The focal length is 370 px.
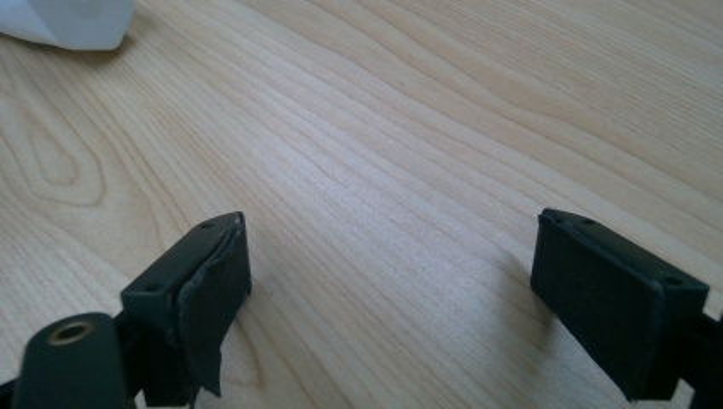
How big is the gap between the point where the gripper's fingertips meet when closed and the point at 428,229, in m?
0.01

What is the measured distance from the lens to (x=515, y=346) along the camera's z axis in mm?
98

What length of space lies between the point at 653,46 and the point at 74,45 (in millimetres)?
227

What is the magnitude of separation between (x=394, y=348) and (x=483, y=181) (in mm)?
60

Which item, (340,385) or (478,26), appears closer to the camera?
(340,385)

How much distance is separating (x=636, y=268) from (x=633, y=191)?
7.4 centimetres

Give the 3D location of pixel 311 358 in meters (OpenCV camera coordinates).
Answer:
(-0.013, 0.040, 0.095)

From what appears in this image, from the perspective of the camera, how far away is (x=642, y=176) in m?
0.12

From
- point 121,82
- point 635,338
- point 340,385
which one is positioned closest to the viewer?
point 635,338

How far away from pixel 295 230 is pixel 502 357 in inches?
2.63

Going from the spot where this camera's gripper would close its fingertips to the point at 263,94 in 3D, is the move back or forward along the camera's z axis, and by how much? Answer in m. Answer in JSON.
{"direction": "forward", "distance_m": 0.026}

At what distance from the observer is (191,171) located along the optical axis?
0.398 ft

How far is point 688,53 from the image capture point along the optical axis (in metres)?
0.15

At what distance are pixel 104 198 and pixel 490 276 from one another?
0.12 meters

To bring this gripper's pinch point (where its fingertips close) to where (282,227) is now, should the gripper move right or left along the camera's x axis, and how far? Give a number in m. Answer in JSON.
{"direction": "left", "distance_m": 0.033}

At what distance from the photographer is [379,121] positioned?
13.3 centimetres

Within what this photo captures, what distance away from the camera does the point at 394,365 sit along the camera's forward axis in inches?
3.74

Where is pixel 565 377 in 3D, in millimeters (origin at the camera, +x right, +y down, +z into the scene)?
(53, 45, 95)

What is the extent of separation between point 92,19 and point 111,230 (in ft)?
0.27

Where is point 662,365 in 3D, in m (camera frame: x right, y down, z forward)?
(0.050, 0.027, 0.061)

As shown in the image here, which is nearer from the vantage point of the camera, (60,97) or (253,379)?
(253,379)

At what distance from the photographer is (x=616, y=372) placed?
0.07m

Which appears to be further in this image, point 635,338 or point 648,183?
point 648,183

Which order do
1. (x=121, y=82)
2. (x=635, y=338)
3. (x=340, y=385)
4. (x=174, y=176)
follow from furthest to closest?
(x=121, y=82) > (x=174, y=176) > (x=340, y=385) > (x=635, y=338)

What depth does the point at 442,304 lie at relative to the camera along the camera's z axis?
0.10m

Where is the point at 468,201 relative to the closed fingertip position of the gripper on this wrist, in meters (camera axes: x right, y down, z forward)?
(0.025, -0.007, 0.006)

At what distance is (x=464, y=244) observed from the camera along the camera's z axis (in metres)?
0.11
